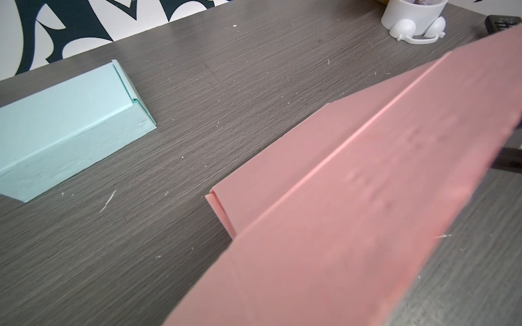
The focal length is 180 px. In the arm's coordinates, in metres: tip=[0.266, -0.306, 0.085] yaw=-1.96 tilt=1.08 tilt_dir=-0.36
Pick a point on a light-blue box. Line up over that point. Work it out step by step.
Light-blue box: at (69, 125)
Where the gripper would land: (269, 273)
Offset right in the picture: about -0.211 m
Offset up in the picture: about 0.125 m
Picture right, in the arm's axes = (cos(yaw), sin(yaw)) = (cos(-1.96), sin(-1.96)) = (-0.379, -0.925)
Picture up, in the arm's axes = (-sin(yaw), cos(yaw)) = (0.925, -0.379)
Move = offset right * picture right + offset up * picture up = -0.211 * (-0.379, -0.925) + 0.125 * (0.925, -0.379) = (0.196, 0.148) m
Target = tip + move = (0.266, -0.306) + (0.196, 0.148) = (0.462, -0.158) m
Length of the move = sqrt(0.196^2 + 0.148^2) = 0.246 m
Lined up before moving (within 0.02 m)? 0.246 >= 0.02, so no
